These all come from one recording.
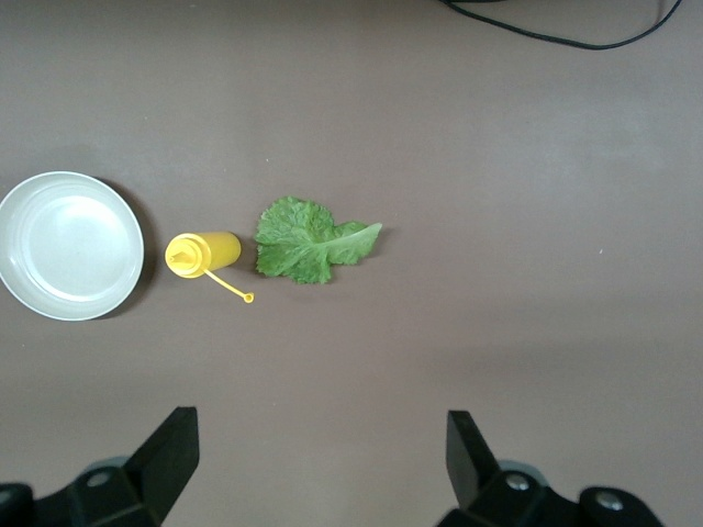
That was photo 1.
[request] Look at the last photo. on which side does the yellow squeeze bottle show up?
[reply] Left
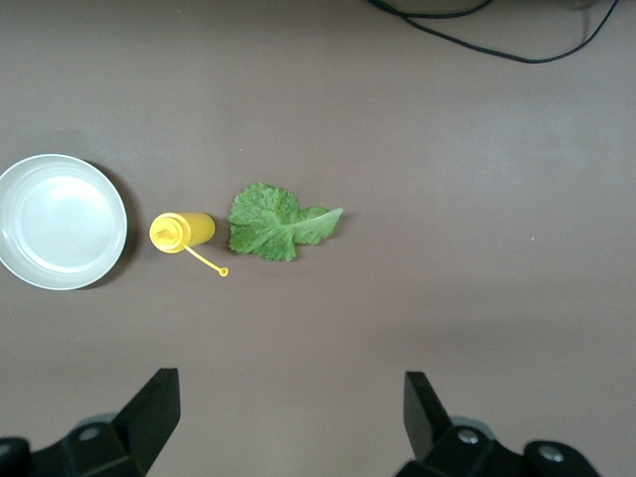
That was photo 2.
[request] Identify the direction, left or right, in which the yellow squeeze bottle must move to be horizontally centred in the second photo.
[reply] Right
